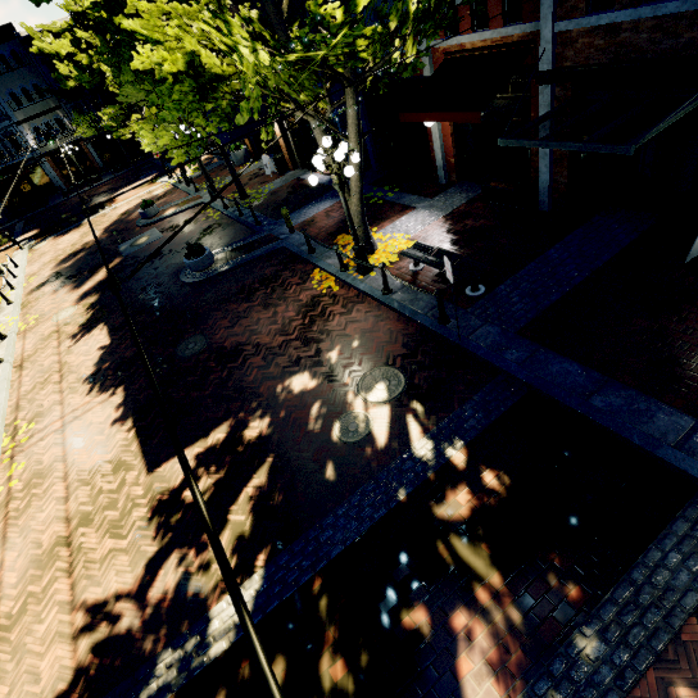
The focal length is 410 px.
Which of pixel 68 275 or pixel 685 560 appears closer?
pixel 685 560

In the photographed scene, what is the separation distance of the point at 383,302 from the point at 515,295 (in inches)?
119

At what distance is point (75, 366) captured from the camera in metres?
12.6

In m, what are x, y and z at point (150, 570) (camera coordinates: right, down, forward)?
(-3.30, 3.66, 6.82)

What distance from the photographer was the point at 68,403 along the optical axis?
1112 cm

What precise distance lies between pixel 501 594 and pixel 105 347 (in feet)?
41.7

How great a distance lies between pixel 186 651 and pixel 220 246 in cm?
1387

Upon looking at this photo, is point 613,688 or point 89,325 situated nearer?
point 613,688

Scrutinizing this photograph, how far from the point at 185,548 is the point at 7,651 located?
3.05 m

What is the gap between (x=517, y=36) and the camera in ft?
32.2

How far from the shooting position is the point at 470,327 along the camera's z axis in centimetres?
875

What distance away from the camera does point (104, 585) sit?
6845 mm

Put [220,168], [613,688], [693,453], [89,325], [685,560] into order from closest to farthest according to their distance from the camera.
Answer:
1. [613,688]
2. [685,560]
3. [693,453]
4. [89,325]
5. [220,168]

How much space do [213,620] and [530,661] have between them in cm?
417

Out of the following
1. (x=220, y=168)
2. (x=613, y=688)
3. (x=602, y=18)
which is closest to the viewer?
(x=613, y=688)

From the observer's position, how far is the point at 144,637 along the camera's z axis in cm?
608

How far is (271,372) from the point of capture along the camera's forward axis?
969cm

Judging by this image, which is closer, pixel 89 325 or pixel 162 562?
pixel 162 562

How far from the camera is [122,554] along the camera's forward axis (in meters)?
7.18

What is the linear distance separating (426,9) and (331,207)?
9.62 m

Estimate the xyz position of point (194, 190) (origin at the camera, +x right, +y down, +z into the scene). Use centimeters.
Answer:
(-921, -943, 2373)

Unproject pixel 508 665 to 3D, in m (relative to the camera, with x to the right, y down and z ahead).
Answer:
(1.78, 3.54, 4.81)

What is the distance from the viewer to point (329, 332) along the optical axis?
10206 mm
